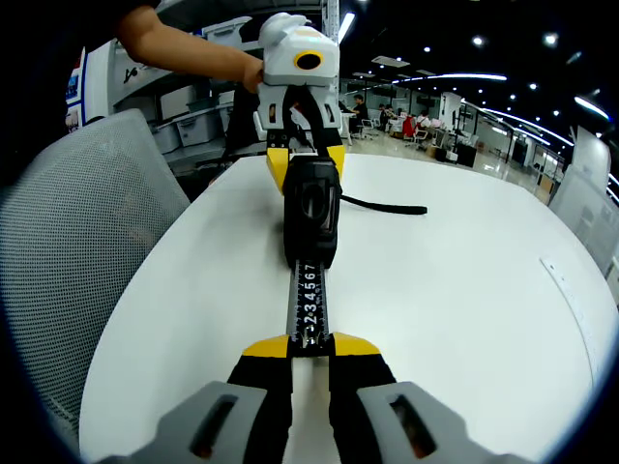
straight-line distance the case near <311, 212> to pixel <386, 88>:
6.446 m
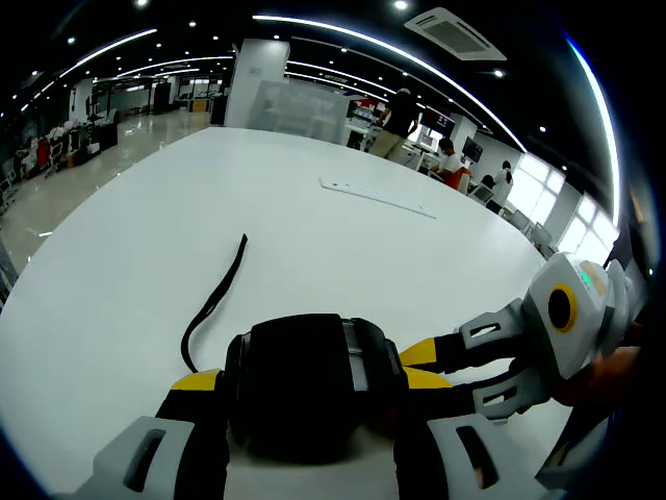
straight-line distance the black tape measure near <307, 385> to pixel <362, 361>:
0.021 m
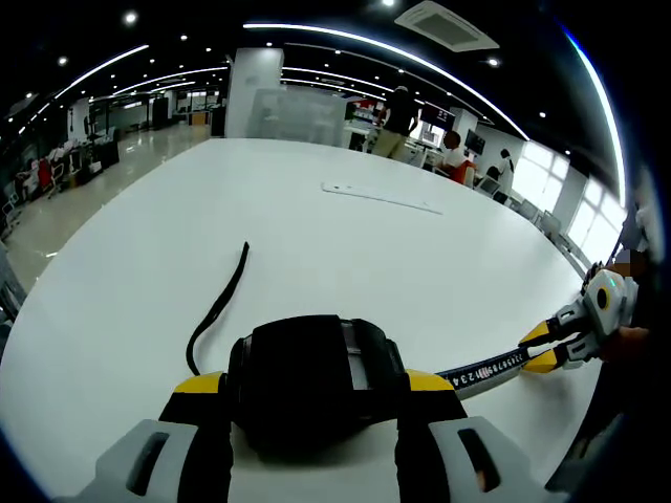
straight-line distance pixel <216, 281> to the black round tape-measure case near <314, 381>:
0.165 m
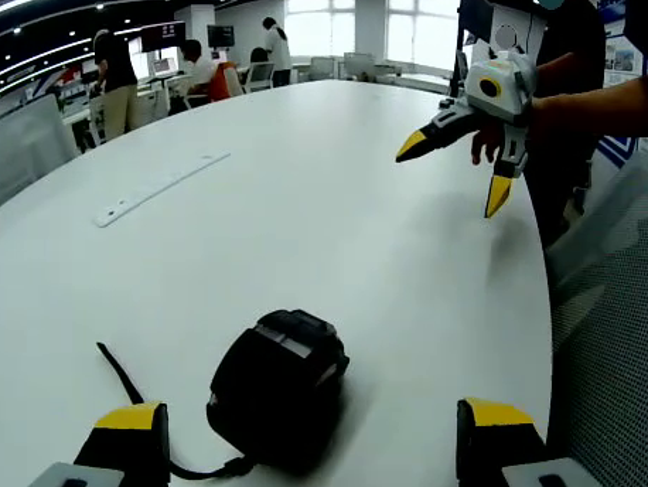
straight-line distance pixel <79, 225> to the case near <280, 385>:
0.467 m
